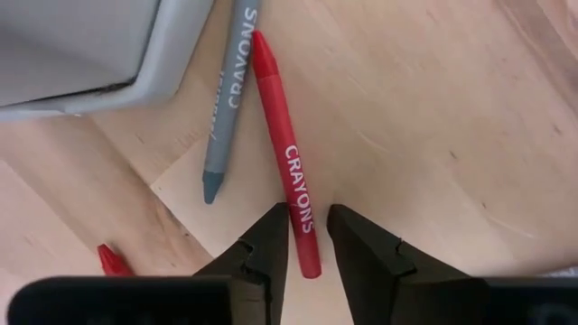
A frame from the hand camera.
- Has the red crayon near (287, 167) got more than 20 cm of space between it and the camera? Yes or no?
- no
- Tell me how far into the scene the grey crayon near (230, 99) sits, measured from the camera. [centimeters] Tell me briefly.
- About 9 cm.
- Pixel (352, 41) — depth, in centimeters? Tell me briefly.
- Somewhere near 8 cm.
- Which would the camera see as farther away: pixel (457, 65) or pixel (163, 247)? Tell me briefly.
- Pixel (163, 247) is further away.
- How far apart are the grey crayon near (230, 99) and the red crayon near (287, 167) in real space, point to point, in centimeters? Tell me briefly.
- Around 3 cm, point to point.
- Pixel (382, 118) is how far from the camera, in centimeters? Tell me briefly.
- Estimated at 8 cm.
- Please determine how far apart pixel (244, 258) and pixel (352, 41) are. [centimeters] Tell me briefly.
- The distance is about 6 cm.
